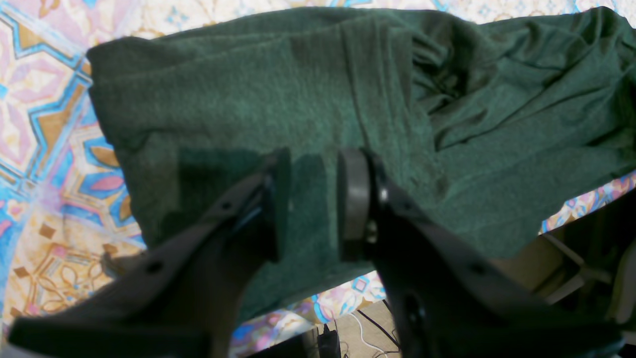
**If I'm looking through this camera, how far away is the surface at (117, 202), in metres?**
The camera is 0.163 metres from the surface at (117, 202).

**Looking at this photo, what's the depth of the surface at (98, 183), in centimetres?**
The camera is 15.9 centimetres from the surface at (98, 183).

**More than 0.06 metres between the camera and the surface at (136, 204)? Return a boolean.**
True

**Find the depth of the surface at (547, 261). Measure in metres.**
About 1.315 metres from the camera.

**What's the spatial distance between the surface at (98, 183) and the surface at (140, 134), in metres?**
Straight line: 0.048 metres.

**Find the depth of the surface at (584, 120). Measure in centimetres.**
I'd estimate 23.2 centimetres.

